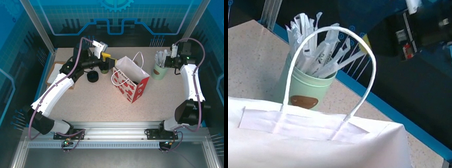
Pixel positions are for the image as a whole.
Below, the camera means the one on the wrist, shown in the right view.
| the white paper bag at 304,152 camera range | 32 cm |
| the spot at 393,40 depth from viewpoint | 40 cm |
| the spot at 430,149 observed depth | 73 cm |
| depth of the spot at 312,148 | 32 cm |
